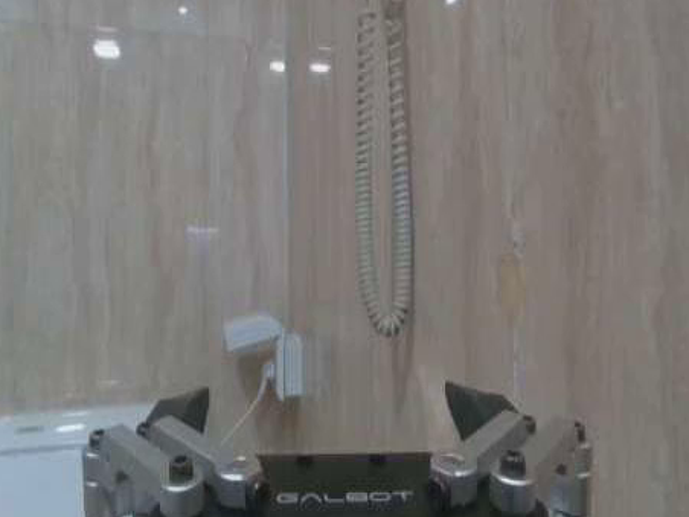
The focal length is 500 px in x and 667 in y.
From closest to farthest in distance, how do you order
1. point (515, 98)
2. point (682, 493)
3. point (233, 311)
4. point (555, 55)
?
1. point (682, 493)
2. point (555, 55)
3. point (515, 98)
4. point (233, 311)

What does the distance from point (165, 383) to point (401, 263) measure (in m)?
0.704

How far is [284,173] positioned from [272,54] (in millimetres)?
205

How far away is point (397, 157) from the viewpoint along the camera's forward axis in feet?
1.592

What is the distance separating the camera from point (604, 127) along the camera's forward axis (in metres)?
0.268

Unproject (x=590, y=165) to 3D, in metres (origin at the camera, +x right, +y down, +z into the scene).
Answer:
(0.133, -0.038, 0.276)

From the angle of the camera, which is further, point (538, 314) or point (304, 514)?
point (538, 314)

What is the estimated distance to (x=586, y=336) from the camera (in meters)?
0.277

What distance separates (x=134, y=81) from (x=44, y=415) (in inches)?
20.82

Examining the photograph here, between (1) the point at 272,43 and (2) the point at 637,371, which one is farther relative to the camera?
(1) the point at 272,43

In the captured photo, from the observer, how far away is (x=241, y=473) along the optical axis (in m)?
0.124

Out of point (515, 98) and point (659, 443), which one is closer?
point (659, 443)

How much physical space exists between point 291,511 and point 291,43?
3.348 ft

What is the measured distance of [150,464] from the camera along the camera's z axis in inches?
5.02

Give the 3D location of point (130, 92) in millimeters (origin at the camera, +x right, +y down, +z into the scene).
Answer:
(-452, -263, 1019)

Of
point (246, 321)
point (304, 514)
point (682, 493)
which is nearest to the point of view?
point (304, 514)

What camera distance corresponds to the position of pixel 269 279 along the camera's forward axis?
1079mm

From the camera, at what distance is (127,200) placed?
1.006 meters

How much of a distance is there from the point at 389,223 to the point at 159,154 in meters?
0.698

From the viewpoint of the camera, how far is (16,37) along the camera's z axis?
3.155 feet

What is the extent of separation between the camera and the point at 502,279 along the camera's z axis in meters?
0.347

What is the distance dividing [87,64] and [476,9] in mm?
897

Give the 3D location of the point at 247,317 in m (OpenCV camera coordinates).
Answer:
(-0.187, 0.087, 0.954)
